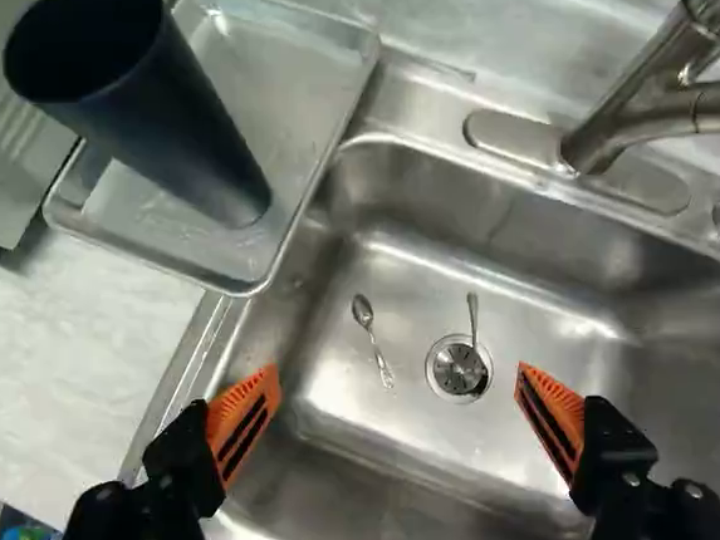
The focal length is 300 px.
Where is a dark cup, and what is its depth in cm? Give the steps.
Pixel: (187, 140)
Edge pixels: (115, 157), (188, 45)
Apparent size = √((188 - 115)² + (157 - 45)²) = 134 px
True size ≈ 8.0 cm
Depth = focal length · true size / apparent size = 300 · 8.0 / 134 = 17.9 cm
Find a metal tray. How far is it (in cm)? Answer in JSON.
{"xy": [288, 70], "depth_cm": 34.0}
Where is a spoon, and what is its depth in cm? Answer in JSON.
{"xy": [362, 312], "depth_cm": 50.1}
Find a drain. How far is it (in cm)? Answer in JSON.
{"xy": [454, 369], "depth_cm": 50.1}
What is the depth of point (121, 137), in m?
0.17
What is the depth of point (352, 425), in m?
0.47
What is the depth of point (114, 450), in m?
0.27
